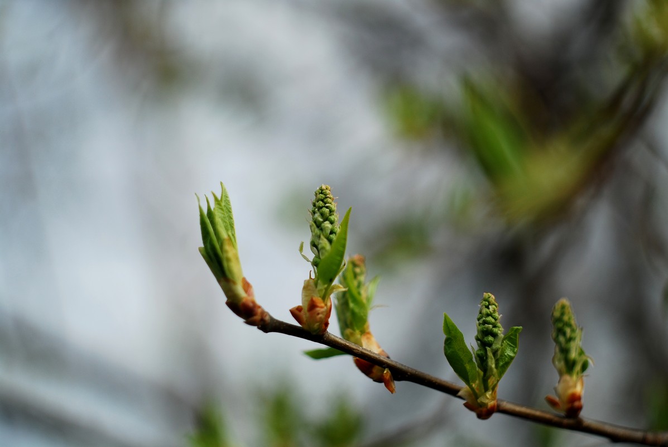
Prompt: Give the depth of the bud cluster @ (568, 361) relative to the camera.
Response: About 0.164 m

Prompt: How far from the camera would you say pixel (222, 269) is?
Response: About 0.143 m

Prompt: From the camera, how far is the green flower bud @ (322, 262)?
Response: About 0.142 m

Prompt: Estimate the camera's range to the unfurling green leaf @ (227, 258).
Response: About 0.143 m

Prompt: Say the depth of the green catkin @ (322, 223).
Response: About 0.142 m

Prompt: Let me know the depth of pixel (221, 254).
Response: About 0.142 m

